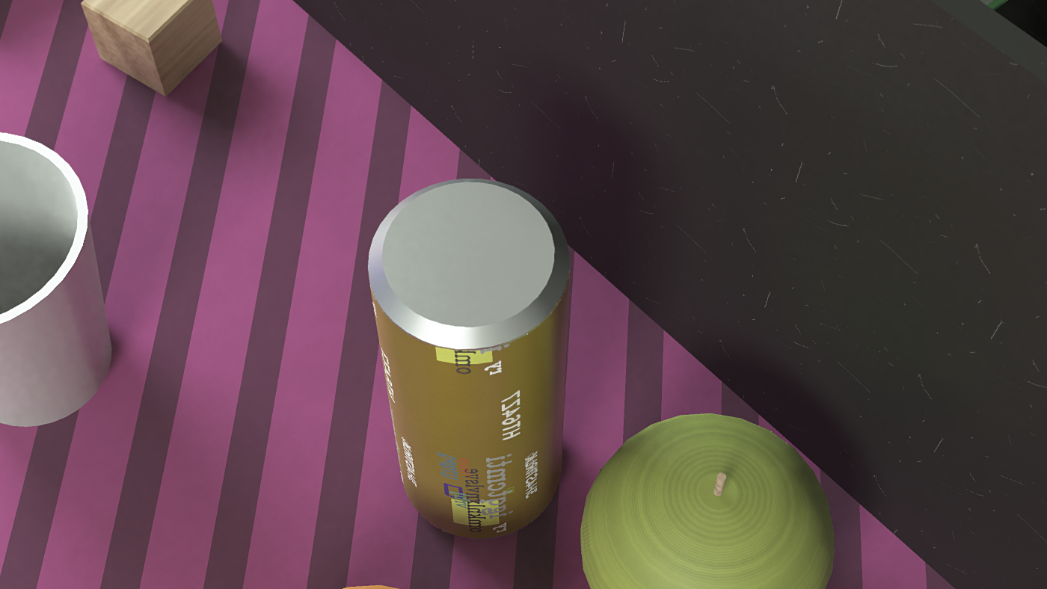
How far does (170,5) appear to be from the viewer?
0.59 metres

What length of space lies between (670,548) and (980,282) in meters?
0.12

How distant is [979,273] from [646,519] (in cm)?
11.8

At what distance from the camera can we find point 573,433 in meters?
0.54

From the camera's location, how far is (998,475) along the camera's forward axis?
1.469ft

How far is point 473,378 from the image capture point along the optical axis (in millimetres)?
421

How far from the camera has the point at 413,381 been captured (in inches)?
17.03

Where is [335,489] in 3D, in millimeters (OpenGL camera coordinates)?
(-62, -64, -529)

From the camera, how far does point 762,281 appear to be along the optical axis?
483mm

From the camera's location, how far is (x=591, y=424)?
540mm

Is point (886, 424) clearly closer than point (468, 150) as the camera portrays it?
Yes

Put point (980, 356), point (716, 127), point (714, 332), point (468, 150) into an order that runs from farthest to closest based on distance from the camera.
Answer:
point (468, 150)
point (714, 332)
point (716, 127)
point (980, 356)

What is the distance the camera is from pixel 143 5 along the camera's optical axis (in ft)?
1.95

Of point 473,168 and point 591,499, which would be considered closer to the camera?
point 591,499

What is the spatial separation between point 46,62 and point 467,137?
0.563 feet

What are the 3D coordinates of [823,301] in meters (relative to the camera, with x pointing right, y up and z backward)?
(0.087, -0.002, -0.463)

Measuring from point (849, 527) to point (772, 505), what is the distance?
0.261 feet
